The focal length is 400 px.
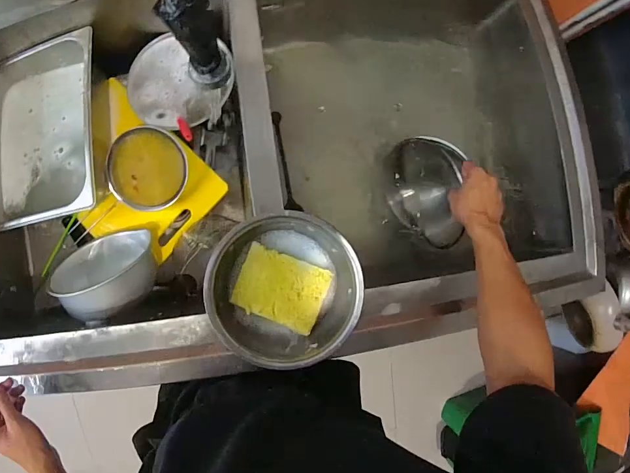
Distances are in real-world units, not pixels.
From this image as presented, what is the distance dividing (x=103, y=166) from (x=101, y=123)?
10.2cm

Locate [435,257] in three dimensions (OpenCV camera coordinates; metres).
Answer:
(0.208, 0.033, 0.667)

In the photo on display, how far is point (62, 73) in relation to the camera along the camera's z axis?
61.6 cm

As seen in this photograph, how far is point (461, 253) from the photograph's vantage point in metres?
0.671

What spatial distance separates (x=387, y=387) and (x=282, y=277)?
3.634ft

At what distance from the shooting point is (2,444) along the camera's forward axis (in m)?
0.316

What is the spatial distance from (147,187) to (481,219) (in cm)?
55.8

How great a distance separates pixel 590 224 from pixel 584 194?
56 mm

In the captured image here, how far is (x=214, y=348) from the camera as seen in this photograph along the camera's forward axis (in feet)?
1.589

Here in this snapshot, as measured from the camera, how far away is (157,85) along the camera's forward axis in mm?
656

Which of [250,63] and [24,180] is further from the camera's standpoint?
[24,180]

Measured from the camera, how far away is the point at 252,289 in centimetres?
48.1

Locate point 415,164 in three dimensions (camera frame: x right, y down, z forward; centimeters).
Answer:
(19.1, -13.7, 73.9)

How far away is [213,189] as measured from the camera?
2.281 ft

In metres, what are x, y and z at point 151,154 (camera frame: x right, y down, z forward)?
(-0.291, -0.152, 0.668)

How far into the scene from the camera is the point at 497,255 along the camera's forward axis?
1.491 feet

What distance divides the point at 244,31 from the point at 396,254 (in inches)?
17.06

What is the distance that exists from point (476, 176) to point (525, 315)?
231 millimetres

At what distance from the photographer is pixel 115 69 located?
26.21 inches
